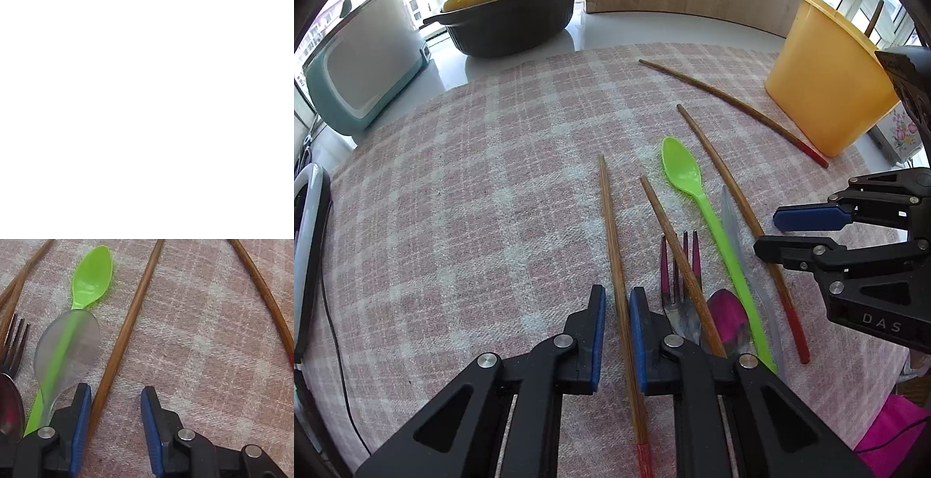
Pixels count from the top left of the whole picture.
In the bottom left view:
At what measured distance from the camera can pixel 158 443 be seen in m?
0.08

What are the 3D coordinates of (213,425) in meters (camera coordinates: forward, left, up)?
(0.132, -0.042, -0.041)

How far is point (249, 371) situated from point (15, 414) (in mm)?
151

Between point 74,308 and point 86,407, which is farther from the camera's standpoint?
point 74,308

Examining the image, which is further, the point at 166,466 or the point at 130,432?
the point at 130,432

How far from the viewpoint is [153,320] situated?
13.9 cm

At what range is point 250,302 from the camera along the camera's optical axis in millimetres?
143

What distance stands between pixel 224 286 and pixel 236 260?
0.03 metres

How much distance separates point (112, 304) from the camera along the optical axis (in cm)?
13.9

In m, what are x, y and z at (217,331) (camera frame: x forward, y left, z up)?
(0.140, -0.045, 0.017)

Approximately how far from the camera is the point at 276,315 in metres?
0.14

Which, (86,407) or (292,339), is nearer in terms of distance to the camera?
(86,407)

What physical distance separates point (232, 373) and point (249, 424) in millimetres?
36

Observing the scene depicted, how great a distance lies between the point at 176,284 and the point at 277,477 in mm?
125

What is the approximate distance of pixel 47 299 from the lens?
0.450ft

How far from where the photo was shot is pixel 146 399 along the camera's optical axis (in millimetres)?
113

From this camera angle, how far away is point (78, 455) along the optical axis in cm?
7.6

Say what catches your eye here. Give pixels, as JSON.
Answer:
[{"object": "clear plastic spoon", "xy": [68, 348]}]
